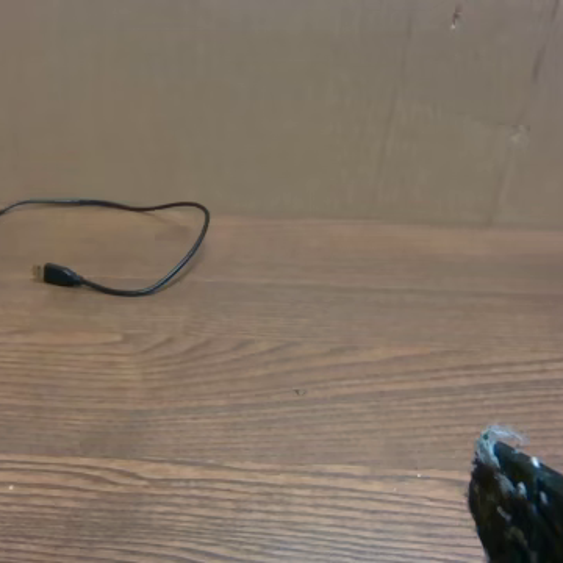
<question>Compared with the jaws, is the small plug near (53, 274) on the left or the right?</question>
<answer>Left</answer>
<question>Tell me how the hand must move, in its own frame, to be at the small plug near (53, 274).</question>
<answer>Left: 16.2 centimetres, down: 12.4 centimetres, forward: 34.7 centimetres</answer>
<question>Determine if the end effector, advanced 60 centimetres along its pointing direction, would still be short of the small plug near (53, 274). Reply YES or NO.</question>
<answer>NO</answer>
